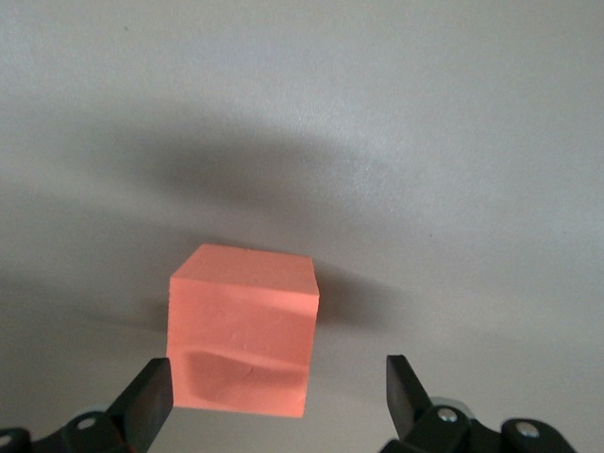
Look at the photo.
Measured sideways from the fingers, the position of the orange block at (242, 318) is 1.5 cm left.
